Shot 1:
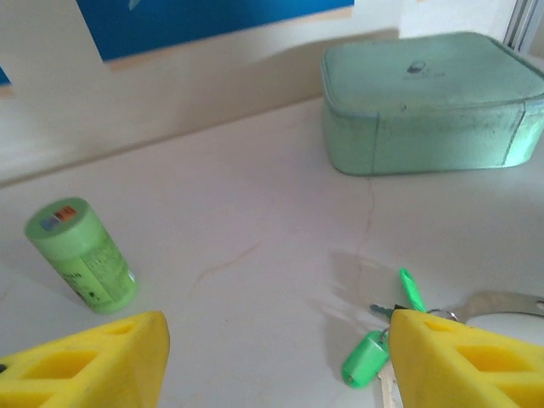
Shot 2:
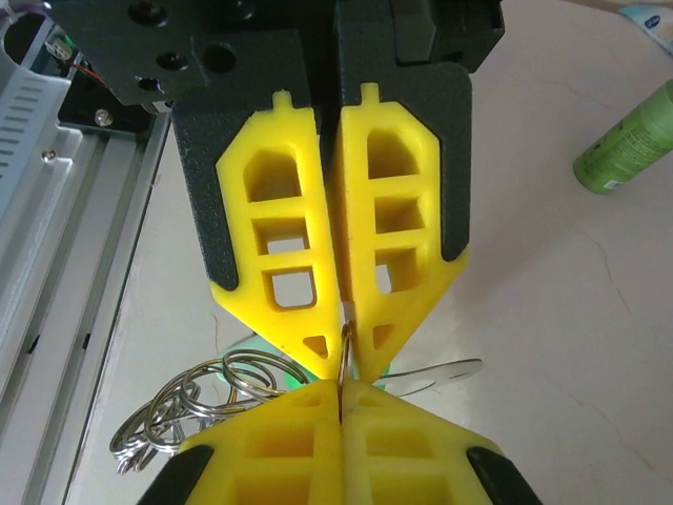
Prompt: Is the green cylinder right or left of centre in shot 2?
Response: right

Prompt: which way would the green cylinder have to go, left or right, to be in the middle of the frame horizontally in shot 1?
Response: right

